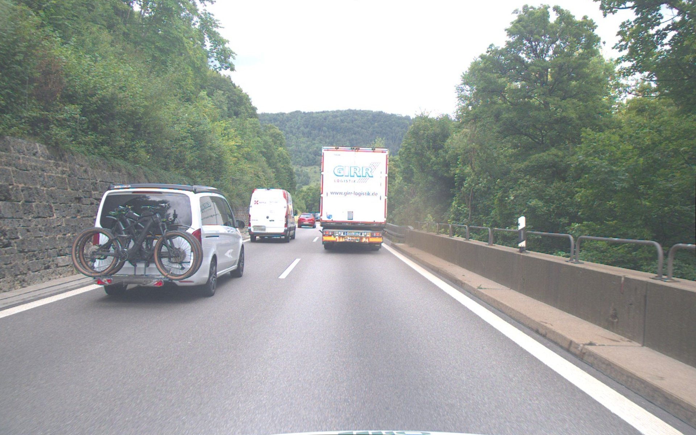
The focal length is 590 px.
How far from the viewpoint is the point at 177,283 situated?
28.4 feet

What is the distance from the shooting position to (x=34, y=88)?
41.0 ft

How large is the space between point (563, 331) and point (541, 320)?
101 cm

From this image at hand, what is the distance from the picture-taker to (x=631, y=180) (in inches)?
604

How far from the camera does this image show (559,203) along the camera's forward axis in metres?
22.3

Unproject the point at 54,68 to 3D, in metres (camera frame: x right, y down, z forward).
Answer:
(-7.42, -3.44, 14.52)

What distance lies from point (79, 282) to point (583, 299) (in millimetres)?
7082

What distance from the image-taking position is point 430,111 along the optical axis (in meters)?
51.6

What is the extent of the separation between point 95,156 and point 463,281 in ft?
34.1

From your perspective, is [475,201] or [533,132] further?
[475,201]

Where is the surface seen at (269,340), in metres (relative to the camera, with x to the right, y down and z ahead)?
(-1.00, 1.44, 6.97)

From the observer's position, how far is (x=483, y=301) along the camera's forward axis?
34.4ft

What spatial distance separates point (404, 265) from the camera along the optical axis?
58.6 ft

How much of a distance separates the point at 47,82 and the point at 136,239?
272 inches

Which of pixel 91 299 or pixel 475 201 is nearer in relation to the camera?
pixel 91 299

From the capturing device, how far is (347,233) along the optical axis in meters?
22.2

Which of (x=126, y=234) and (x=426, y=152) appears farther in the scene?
(x=426, y=152)

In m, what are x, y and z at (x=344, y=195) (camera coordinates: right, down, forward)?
(-0.33, -0.66, 21.71)

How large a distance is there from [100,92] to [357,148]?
9.18m

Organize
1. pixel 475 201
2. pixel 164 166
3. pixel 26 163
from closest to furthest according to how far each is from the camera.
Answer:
pixel 26 163 → pixel 164 166 → pixel 475 201

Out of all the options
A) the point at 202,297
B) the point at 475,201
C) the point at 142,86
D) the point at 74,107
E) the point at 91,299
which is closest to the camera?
the point at 91,299

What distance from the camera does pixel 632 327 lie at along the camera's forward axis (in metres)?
6.83

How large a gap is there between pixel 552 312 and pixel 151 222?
5986 millimetres
